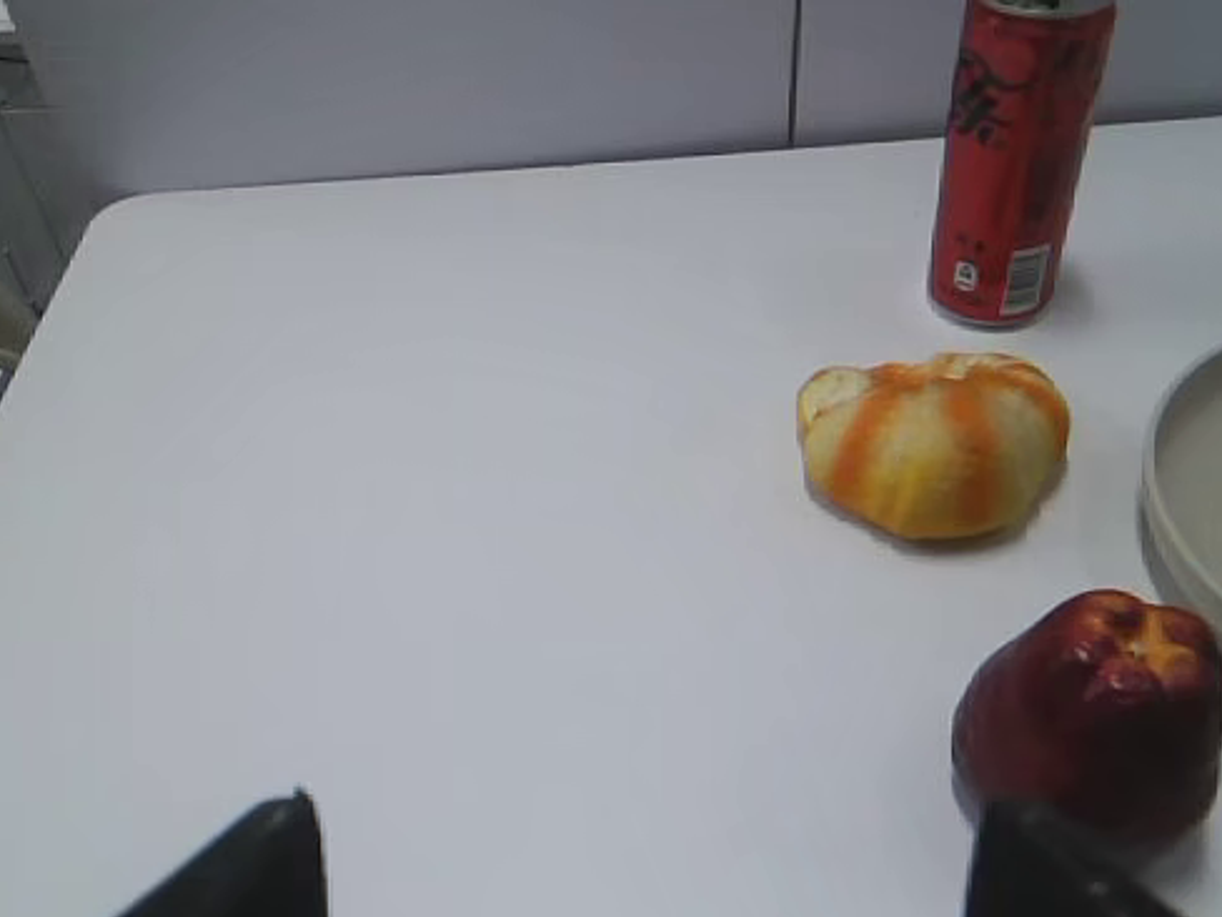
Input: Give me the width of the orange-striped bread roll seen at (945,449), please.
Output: Approx. 95 millimeters.
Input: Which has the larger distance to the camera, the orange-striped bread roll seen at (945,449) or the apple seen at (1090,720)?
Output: The orange-striped bread roll.
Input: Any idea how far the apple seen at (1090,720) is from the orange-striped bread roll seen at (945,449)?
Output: Approx. 133 millimeters.
